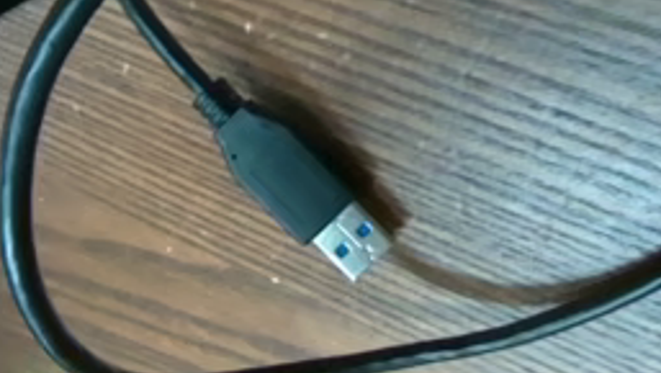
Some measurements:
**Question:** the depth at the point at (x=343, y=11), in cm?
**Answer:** 15.2 centimeters.

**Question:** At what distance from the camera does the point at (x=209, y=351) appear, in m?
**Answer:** 0.233 meters.

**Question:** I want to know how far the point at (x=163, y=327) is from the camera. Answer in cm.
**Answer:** 23.9 centimeters.

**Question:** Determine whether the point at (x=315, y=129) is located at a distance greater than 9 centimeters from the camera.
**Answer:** Yes.

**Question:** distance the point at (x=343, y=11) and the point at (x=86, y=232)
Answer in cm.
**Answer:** 11.7 centimeters.

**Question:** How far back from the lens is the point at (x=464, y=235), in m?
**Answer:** 0.163 meters.

